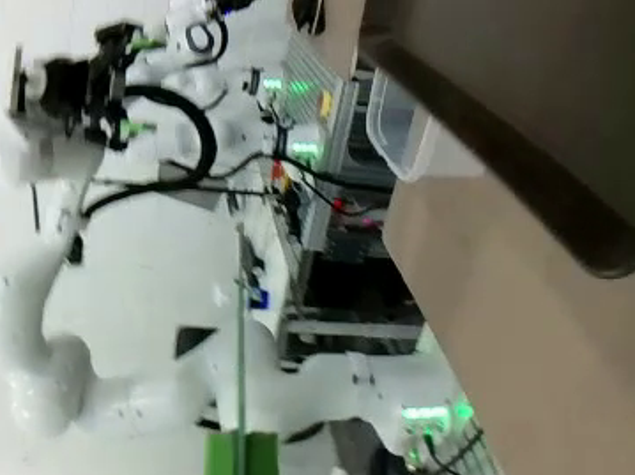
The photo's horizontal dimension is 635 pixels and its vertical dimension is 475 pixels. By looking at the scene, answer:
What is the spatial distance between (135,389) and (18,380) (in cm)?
18.9

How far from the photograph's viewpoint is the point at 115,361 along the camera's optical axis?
12.103ft

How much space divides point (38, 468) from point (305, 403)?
2.422m

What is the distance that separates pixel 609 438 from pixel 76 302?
340.4cm

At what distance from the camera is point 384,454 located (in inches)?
47.39

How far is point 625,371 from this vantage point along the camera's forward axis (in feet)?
1.585

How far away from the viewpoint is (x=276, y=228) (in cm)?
231.3

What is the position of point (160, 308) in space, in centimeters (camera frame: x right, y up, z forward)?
(-91.0, -40.7, 357.9)

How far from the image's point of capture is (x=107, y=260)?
11.092 ft

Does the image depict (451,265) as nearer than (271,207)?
Yes

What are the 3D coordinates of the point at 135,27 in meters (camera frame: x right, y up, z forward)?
(-0.197, 0.240, 0.665)

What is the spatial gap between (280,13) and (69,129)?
2.346 m

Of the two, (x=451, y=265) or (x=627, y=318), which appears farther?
(x=451, y=265)

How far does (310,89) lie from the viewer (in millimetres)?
2173

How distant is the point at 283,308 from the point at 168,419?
4.039ft

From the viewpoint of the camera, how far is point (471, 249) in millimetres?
771

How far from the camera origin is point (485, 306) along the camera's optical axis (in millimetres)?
724

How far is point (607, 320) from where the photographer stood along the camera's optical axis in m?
0.516

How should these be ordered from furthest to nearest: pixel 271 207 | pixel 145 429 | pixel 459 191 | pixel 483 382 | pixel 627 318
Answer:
1. pixel 271 207
2. pixel 145 429
3. pixel 459 191
4. pixel 483 382
5. pixel 627 318

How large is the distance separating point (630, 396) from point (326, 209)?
158.0cm

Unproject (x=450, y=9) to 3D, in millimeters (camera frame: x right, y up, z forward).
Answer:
(100, 166, 438)

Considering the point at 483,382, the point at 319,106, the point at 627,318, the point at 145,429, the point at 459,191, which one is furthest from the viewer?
the point at 319,106

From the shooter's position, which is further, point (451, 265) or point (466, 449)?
point (466, 449)
